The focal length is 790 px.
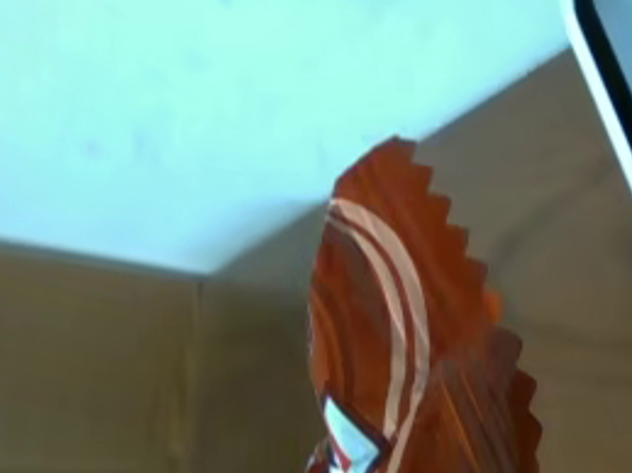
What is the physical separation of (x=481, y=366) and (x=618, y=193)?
23.2 cm

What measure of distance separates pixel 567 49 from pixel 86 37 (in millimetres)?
229

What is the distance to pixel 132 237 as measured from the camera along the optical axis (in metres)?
0.782

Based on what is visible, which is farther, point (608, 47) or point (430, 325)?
point (608, 47)

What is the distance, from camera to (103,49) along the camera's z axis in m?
0.414

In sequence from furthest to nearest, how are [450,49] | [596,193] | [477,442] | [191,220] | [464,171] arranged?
1. [191,220]
2. [464,171]
3. [450,49]
4. [596,193]
5. [477,442]

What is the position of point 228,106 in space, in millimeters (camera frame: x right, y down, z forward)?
(-47, -73, 460)

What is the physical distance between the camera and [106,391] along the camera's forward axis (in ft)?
2.808

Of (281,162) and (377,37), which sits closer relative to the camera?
(377,37)

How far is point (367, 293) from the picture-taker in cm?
9.2

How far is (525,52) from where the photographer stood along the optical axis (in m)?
0.354

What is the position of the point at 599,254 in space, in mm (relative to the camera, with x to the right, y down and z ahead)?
(109, 7, 292)

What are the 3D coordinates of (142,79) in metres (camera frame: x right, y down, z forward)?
(-0.090, -0.083, 0.439)

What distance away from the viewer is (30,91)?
0.480m

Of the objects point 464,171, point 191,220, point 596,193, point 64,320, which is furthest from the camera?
point 64,320

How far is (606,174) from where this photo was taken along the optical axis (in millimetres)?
297

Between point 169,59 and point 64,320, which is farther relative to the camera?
point 64,320

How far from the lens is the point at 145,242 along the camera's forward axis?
797 mm

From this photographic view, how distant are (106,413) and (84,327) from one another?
0.091 m

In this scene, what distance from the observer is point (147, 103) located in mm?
472

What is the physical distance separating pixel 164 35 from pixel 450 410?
340 mm

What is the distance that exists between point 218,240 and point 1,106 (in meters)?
0.274

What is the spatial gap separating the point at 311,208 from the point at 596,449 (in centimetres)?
37.8
